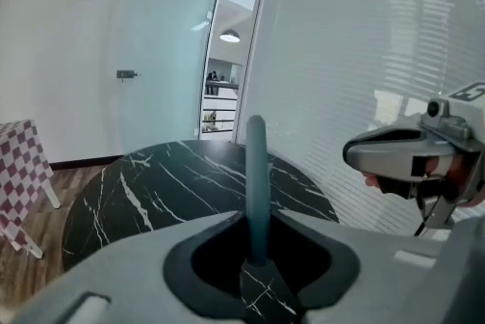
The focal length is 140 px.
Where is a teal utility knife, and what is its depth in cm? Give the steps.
Location: (255, 178)
Opposite edges: (245, 190), (269, 190)
Size in pixels = 269 - 245 = 24 px
True size ≈ 1.8 cm
Distance from the camera = focal length × true size / size in pixels = 140 × 1.8 / 24 = 10.5 cm
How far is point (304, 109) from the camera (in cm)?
60.8
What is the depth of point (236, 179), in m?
0.49
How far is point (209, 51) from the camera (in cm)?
148.6
